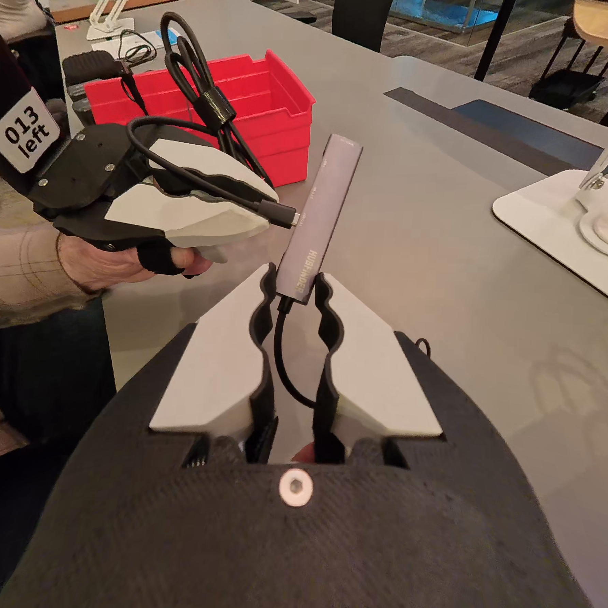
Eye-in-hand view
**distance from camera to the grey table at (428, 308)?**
0.277 m.

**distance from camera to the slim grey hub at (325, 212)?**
0.156 m.

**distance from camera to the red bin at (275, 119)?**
0.311 m.

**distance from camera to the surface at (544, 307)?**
0.273 m.

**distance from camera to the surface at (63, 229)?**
0.156 m.

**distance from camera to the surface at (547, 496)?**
0.195 m.

